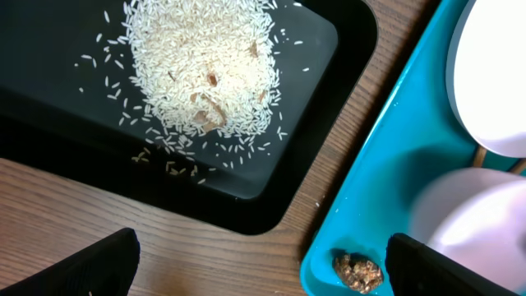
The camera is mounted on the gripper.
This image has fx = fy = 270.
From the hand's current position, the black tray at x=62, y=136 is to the left.
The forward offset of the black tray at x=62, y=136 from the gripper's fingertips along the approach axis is 11 centimetres.
